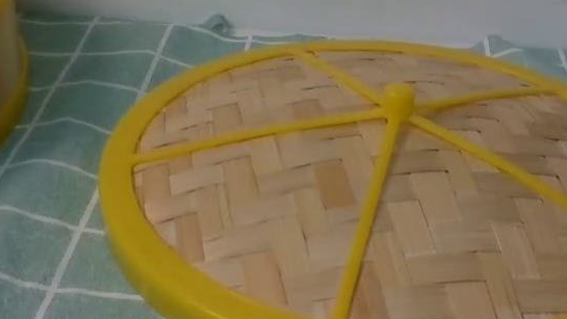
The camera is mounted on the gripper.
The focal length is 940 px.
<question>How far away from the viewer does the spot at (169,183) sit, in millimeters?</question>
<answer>396 millimetres.</answer>
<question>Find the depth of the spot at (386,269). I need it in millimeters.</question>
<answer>346 millimetres.</answer>
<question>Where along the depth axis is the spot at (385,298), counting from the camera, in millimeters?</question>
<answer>337 millimetres.</answer>
